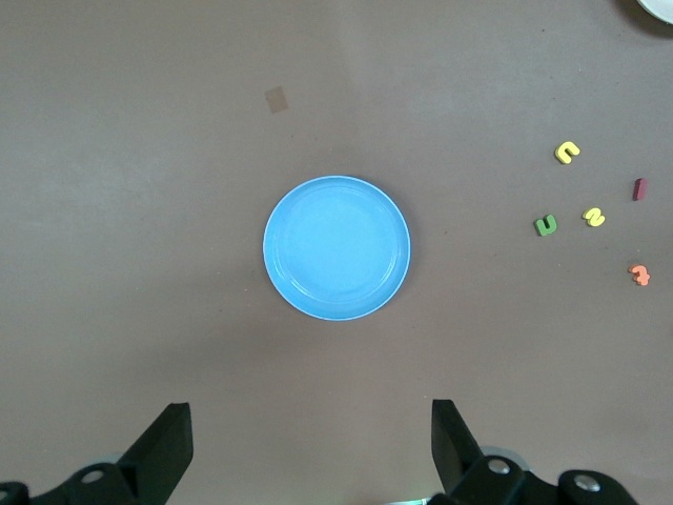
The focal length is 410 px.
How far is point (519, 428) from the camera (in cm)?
61.8
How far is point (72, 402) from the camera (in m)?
0.65
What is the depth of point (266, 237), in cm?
54.9
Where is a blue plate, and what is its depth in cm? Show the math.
Pixel: (338, 242)
Opposite edges: (263, 248), (409, 248)
Apparent size = 409 - 263 = 146 px
Physical size ≈ 19.8 cm
Distance from the camera = focal length * physical size / apparent size = 410 * 19.8 / 146 = 55.6 cm
